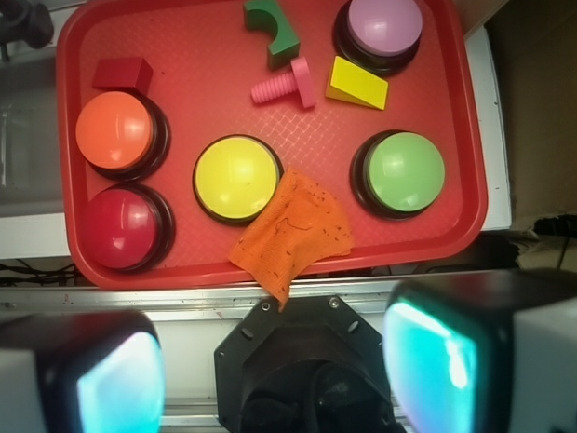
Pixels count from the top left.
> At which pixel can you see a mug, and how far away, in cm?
Not in the image
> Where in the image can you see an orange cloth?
(292, 236)
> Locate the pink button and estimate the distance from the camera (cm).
(384, 20), 27.8 cm
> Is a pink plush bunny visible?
No
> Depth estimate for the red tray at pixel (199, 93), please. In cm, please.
30.3
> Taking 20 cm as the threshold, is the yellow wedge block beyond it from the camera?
Yes
